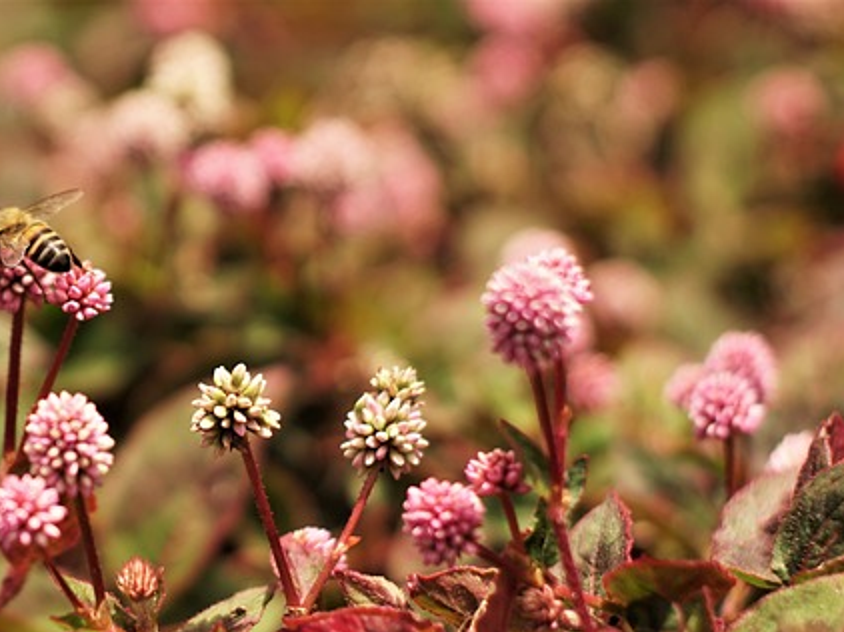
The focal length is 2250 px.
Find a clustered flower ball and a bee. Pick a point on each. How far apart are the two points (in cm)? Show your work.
Clustered flower ball: at (537, 307), depth ≈ 27.2 cm
Bee: at (33, 233), depth ≈ 31.5 cm
Offset across the image ≈ 6.7 cm
Depth offset = 31.5 - 27.2 = 4.3 cm
Distance = sqrt(offset across the image^2 + depth offset^2) = sqrt(6.7^2 + 4.3^2) = 8.0 cm
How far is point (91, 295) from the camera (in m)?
0.30
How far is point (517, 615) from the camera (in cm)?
28.8
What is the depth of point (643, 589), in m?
0.28
